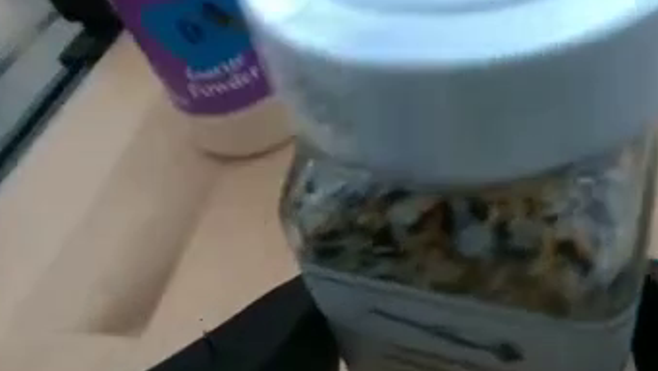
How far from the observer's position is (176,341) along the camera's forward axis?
0.606ft

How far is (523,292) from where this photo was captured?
0.220 ft

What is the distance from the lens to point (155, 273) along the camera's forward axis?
0.676ft

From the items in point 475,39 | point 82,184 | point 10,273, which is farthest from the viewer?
point 82,184

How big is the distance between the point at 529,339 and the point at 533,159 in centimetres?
2.5

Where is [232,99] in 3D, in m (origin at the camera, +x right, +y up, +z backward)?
(-0.029, 0.027, -0.202)

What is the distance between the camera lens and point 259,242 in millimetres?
201

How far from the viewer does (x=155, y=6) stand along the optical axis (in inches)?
7.08

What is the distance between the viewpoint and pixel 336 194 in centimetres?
7.5

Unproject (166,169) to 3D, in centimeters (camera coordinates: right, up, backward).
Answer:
(-5.9, 0.6, -24.3)

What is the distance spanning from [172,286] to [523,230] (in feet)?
0.50

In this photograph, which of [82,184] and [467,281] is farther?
[82,184]

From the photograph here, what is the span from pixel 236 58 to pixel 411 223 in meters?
0.14

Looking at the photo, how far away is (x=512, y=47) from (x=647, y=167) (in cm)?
2.8

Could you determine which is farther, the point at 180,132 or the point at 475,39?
the point at 180,132

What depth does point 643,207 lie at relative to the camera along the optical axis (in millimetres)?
67

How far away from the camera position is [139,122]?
271 mm

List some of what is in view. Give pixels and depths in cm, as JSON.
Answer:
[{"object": "white-lidded jar", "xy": [467, 174], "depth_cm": 6.1}]
